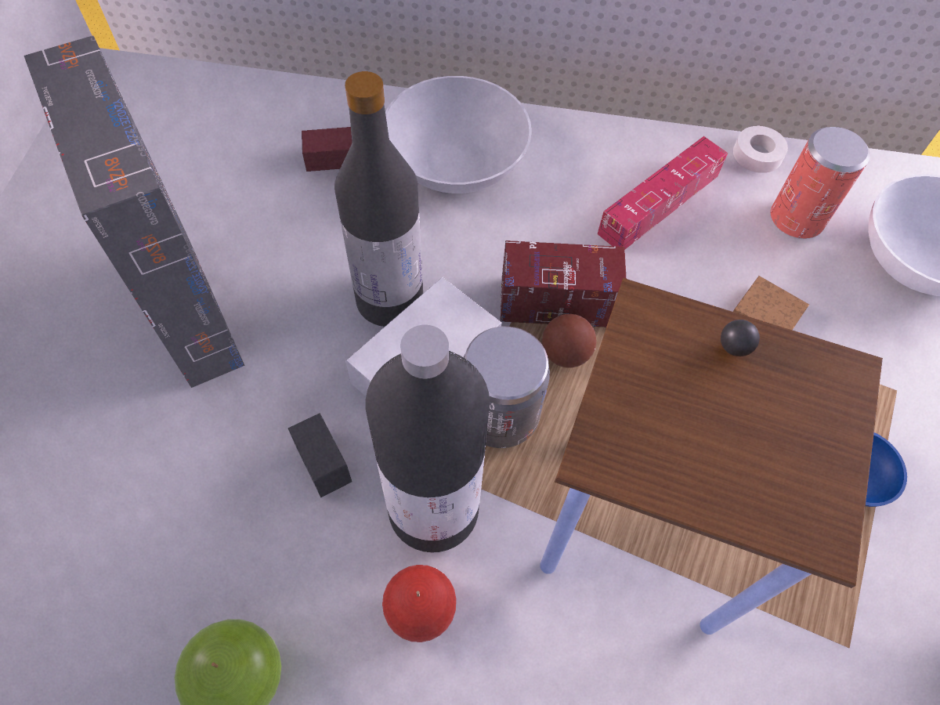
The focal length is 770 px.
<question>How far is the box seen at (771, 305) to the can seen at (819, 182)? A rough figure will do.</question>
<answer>14 centimeters</answer>
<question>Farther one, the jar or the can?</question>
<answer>the can</answer>
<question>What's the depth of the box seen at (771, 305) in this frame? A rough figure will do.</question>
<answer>85 centimeters</answer>
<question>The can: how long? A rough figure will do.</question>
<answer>13 centimeters</answer>
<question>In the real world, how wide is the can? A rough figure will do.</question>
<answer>6 centimeters</answer>
